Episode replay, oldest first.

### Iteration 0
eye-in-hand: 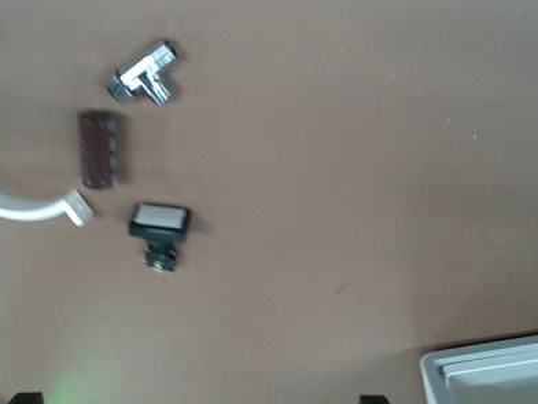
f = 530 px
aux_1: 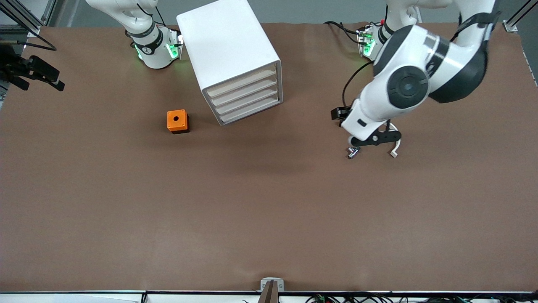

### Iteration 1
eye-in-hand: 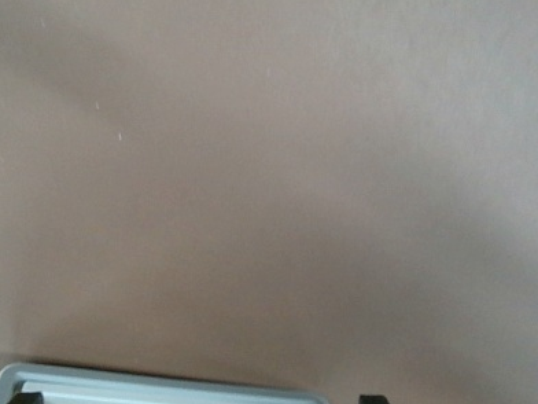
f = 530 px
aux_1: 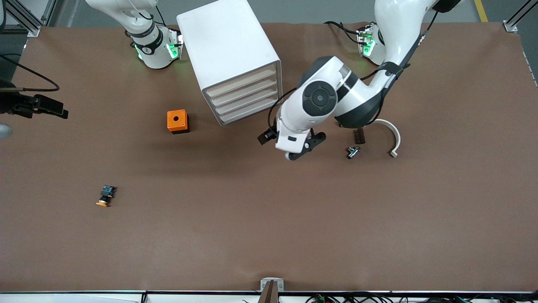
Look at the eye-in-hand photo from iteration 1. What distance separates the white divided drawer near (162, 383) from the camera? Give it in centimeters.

44.9 cm

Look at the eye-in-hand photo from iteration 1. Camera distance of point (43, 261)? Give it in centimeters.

39.8 cm

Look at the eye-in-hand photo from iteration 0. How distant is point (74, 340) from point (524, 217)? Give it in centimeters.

45.1 cm

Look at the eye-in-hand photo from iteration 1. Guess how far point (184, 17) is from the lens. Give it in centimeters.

33.7 cm

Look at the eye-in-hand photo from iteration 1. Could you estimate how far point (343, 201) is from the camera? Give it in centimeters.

40.7 cm

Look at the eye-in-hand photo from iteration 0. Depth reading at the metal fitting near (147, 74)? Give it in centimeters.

40.0 cm

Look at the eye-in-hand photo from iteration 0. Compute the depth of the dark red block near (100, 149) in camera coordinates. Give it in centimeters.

42.5 cm

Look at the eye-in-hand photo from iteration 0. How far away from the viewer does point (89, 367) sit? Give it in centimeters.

56.4 cm

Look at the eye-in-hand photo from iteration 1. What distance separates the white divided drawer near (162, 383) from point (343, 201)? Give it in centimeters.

22.0 cm

